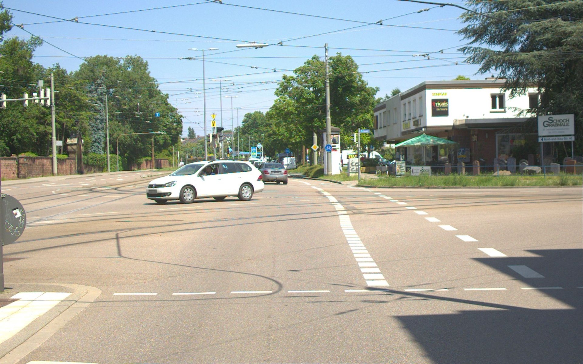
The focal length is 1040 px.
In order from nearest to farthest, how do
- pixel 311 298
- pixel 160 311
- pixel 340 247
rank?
pixel 160 311 < pixel 311 298 < pixel 340 247

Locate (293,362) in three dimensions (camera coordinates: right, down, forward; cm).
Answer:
(3, 141, 803)

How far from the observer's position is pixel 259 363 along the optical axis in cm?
797

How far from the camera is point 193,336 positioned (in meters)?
9.26

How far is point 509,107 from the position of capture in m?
76.7

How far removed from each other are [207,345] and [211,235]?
40.0 ft

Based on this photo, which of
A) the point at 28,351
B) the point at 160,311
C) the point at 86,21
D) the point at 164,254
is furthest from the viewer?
the point at 86,21

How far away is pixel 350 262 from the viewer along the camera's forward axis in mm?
15146

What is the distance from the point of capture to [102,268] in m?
14.7

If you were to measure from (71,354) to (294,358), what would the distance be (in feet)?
5.91

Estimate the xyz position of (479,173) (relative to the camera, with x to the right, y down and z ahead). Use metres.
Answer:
(11.80, -0.30, 64.51)

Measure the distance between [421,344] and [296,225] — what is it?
48.9ft

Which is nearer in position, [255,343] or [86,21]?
[255,343]

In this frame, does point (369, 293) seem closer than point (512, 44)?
Yes

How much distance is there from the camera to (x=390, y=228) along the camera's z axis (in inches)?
878

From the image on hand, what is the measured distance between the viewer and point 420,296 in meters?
11.5

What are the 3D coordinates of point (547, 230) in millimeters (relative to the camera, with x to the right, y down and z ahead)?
(5240, 1061, 21176)

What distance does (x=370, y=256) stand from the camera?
1599 cm

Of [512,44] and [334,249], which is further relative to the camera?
[512,44]

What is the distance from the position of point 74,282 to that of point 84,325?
333cm

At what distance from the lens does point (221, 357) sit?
8.11 metres

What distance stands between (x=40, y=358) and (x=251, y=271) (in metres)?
6.28

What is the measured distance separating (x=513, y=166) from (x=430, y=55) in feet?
84.4
